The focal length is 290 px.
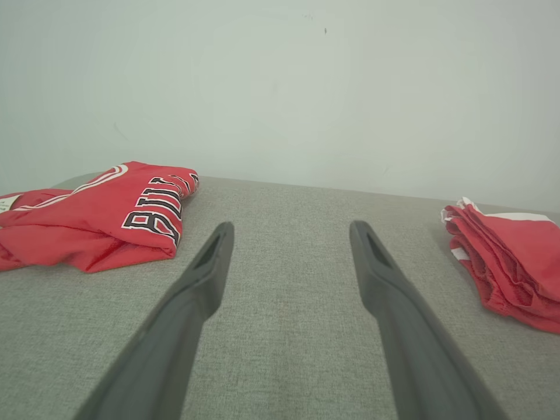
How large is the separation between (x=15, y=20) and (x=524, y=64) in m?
0.971

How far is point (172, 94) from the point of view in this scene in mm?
571

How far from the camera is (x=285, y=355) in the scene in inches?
7.91

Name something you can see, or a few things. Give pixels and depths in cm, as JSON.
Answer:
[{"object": "garment", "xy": [533, 262], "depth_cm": 25.1}, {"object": "jersey", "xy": [90, 216], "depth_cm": 27.7}]

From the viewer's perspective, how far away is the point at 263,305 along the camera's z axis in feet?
0.768

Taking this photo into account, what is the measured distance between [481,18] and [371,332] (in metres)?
0.608

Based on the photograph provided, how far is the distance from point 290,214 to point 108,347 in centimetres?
23.9

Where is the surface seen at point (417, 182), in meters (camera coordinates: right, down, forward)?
(0.315, -0.064, 0.641)

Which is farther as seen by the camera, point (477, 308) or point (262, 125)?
point (262, 125)

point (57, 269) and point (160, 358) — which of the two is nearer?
point (160, 358)

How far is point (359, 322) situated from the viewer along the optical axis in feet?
0.744

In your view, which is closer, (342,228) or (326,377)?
(326,377)

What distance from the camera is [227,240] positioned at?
0.098 metres

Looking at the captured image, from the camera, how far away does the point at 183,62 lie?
546mm

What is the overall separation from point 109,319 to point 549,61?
82.4 centimetres

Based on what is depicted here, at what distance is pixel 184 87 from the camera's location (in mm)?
565

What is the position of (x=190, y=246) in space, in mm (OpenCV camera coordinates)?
(-92, 38, 293)

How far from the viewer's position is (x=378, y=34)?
518 mm
